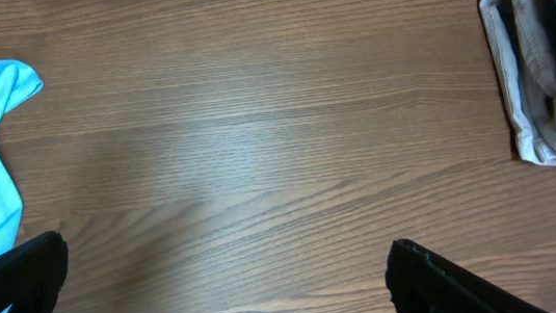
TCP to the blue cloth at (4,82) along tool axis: 270 millimetres
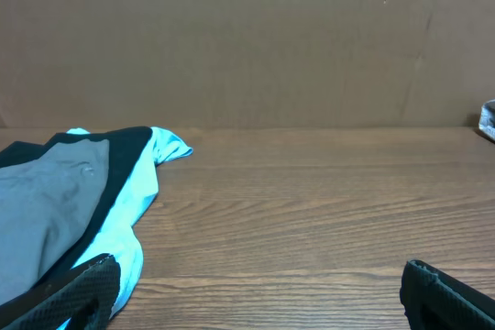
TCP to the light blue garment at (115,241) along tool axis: 178 millimetres
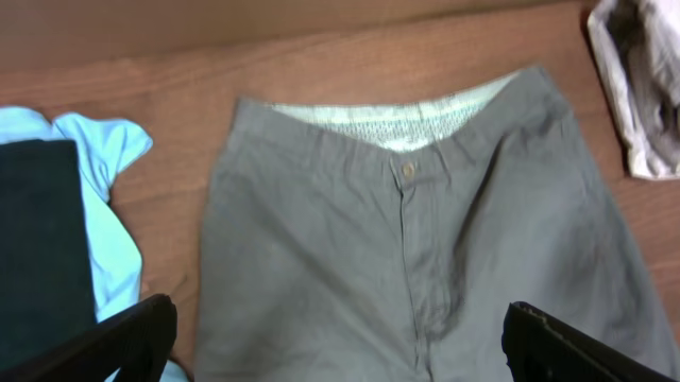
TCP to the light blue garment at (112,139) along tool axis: 279 millimetres
